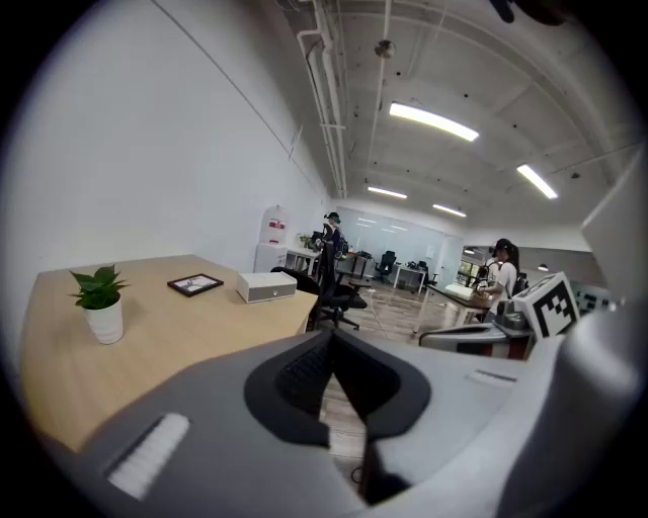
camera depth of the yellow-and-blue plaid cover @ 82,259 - not in frame
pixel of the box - 267,287
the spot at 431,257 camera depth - 4.81 meters
